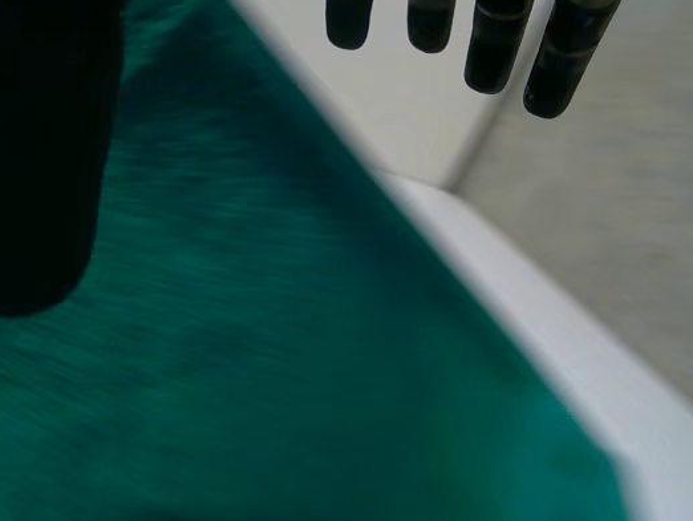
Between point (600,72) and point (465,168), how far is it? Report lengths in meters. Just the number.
0.256
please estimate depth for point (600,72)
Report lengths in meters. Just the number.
0.671
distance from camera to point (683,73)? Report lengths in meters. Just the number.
0.581
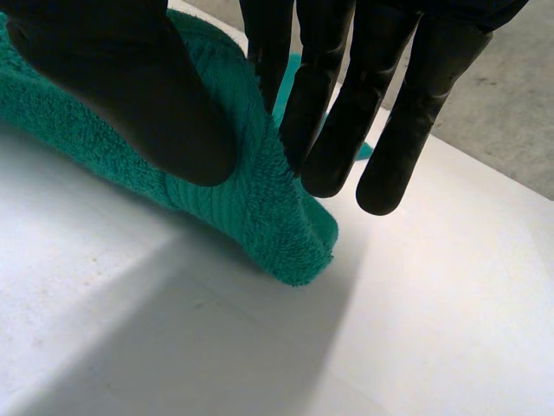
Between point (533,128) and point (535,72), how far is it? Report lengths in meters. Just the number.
0.085
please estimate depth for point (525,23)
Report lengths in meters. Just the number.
0.484
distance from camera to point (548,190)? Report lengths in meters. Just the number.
0.557
